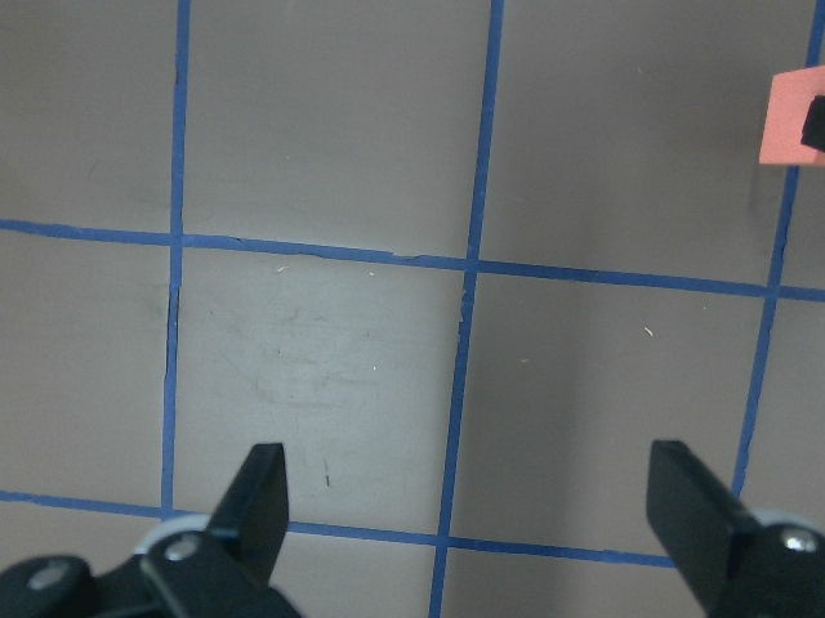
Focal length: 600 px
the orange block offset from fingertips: right by 227 mm; up by 130 mm; forward by 274 mm
